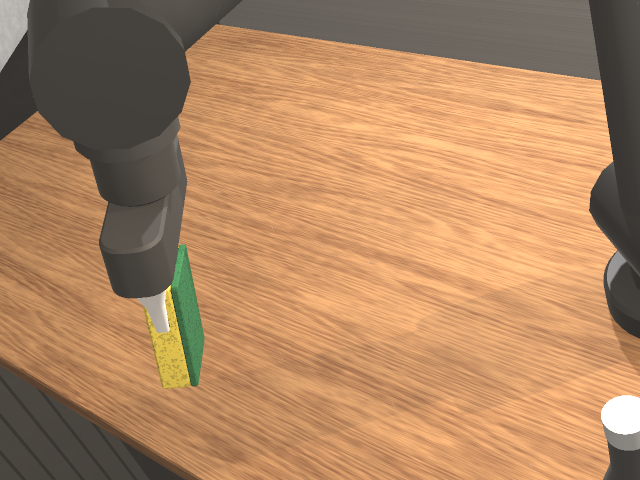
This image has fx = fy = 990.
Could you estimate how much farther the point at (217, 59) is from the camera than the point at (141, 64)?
1.022 metres
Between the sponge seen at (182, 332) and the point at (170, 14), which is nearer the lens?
the point at (170, 14)
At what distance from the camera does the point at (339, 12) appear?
1.731 metres
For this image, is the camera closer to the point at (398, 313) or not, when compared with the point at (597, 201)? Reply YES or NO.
NO
